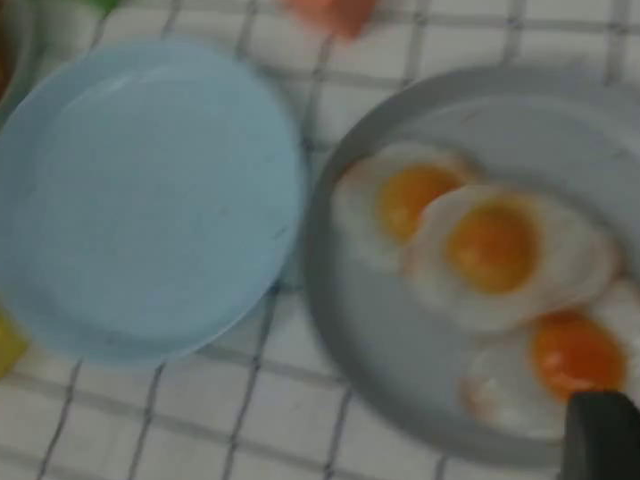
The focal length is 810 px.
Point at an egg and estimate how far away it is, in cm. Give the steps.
Location: (511, 257)
Endpoints: (422, 217), (584, 302)
Span in the image = √((584 - 422)² + (302 - 217)²) = 183 px
Real span ≈ 7.9 cm
Depth = focal length · real span / span in the image = 810 · 7.9 / 183 = 35.0 cm
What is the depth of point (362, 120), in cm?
38.4
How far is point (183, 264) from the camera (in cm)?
41.6
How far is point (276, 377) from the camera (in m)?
0.383
